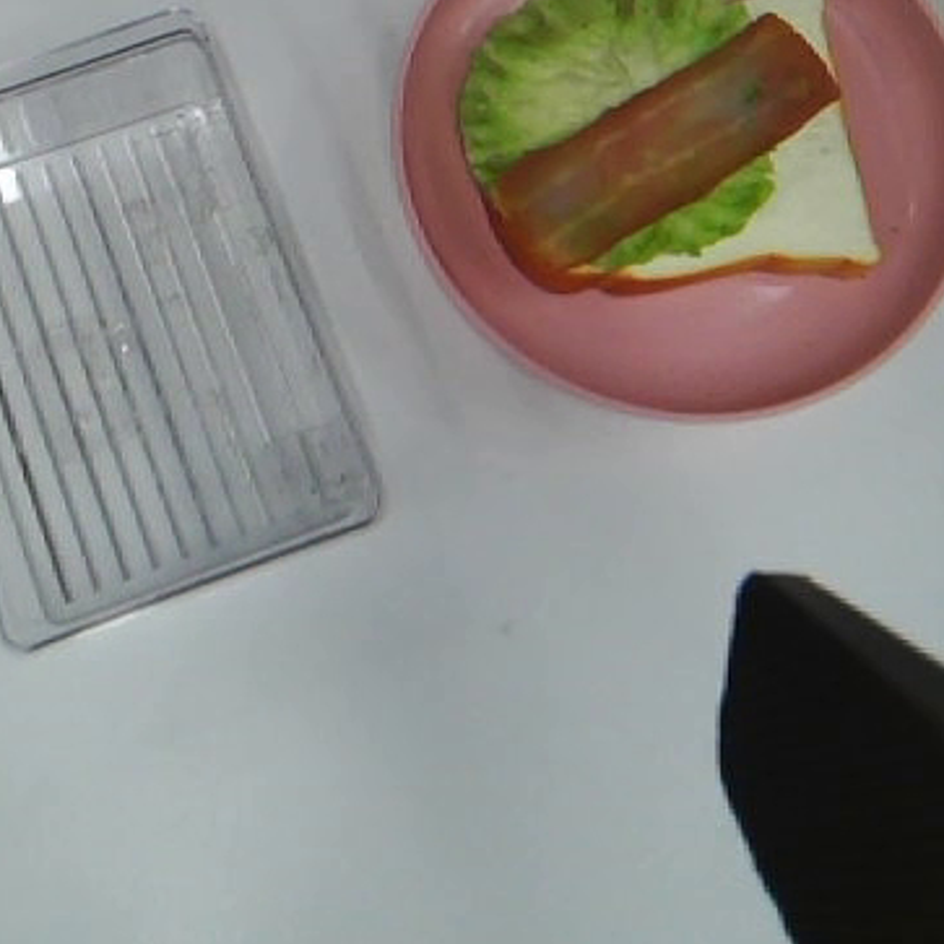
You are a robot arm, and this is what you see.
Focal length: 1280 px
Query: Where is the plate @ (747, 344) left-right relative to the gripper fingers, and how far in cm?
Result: right: 17.0 cm
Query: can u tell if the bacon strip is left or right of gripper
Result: right
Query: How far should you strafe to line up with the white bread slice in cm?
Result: right: 18.9 cm
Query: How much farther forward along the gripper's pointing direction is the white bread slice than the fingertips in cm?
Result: 34.0 cm
